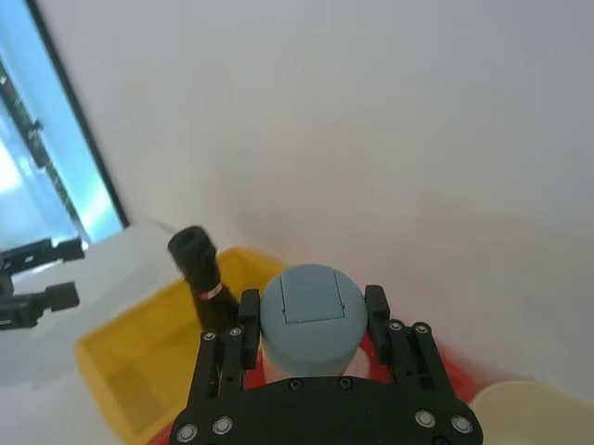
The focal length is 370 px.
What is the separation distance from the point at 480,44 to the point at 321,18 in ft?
0.422

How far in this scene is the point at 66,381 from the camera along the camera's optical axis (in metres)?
0.462

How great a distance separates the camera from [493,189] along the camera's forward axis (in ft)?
0.866

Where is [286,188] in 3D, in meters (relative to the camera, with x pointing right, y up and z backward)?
(-0.014, 0.040, -0.430)

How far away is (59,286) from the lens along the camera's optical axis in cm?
26.6

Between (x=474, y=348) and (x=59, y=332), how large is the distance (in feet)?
1.837

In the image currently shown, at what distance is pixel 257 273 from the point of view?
515 mm

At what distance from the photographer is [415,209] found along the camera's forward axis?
12.61 inches

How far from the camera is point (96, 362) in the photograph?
43.2 cm

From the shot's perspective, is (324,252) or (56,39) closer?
(324,252)

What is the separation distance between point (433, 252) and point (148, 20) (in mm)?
447

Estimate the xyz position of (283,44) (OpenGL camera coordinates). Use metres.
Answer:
(-0.014, 0.163, -0.332)

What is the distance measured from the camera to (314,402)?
10.6 centimetres

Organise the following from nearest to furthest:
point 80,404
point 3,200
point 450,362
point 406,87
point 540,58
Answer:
point 540,58, point 406,87, point 450,362, point 80,404, point 3,200

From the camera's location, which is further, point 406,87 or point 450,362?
point 450,362

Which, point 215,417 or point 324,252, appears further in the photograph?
point 324,252

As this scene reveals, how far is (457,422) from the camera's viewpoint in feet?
0.325

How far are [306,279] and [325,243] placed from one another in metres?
0.256

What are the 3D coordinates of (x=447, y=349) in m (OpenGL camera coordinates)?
(0.152, -0.130, -0.370)

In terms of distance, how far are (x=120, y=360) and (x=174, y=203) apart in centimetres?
30.5

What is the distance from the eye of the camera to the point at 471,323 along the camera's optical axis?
0.338 metres

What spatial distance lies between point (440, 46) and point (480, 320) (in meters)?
0.236

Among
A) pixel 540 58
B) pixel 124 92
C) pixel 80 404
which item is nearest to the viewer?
pixel 540 58
